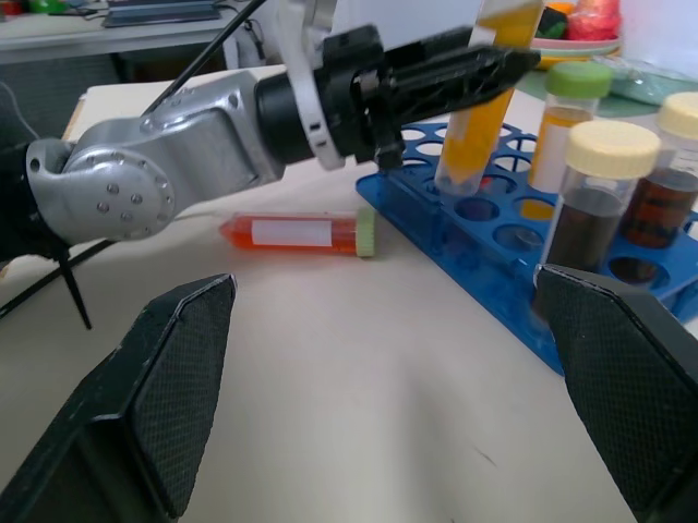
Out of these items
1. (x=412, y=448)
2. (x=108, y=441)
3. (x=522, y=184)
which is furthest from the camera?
(x=522, y=184)

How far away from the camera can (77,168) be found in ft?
0.665

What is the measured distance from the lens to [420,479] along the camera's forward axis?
0.172 meters

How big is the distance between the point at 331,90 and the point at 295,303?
0.396 ft

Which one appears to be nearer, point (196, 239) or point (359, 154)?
point (359, 154)

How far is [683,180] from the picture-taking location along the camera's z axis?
0.689 feet

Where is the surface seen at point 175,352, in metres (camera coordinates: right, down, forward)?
(-0.027, 0.015, 0.068)

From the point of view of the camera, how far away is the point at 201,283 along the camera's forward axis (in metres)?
0.088

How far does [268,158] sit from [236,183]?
0.072 ft

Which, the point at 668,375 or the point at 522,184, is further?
the point at 522,184

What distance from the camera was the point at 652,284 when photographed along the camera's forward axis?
215 millimetres

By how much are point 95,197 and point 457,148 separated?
0.190 meters

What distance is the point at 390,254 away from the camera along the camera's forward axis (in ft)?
0.969

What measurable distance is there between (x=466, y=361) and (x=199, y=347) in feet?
0.566

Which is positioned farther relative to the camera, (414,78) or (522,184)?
(522,184)

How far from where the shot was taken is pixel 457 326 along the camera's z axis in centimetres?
24.2

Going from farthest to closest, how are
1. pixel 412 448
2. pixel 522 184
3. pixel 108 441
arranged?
pixel 522 184 → pixel 412 448 → pixel 108 441

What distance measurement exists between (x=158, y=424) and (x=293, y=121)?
179 millimetres

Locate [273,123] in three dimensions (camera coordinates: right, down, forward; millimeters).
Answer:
(-36, -70, 216)

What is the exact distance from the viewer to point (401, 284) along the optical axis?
0.886 feet

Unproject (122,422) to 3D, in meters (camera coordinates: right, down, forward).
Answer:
(-0.029, 0.021, 0.055)

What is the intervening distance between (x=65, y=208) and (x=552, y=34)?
0.707 m

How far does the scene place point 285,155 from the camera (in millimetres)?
229
